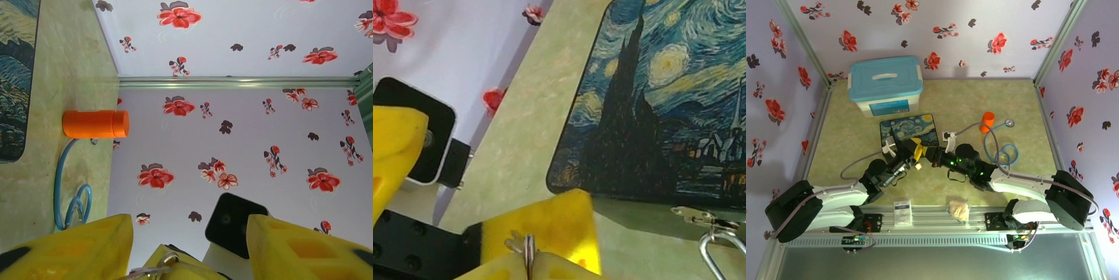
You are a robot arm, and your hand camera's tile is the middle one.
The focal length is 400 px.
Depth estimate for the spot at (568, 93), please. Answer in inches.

roughly 19.7 inches

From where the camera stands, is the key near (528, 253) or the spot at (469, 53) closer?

the key near (528, 253)

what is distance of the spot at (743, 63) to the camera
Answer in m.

roughly 0.217 meters

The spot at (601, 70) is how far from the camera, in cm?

roughly 31.2 centimeters

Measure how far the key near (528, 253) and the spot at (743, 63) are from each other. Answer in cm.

roughly 17.7 centimeters

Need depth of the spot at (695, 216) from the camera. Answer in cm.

roughly 21.3 centimeters

